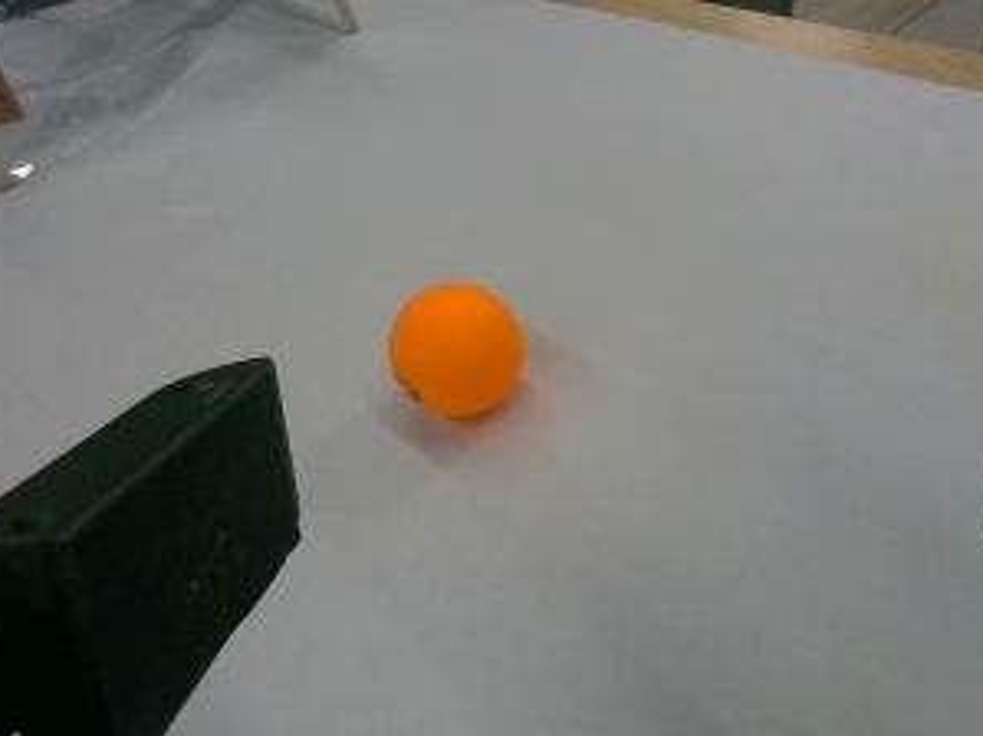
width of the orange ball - 0.037 m.
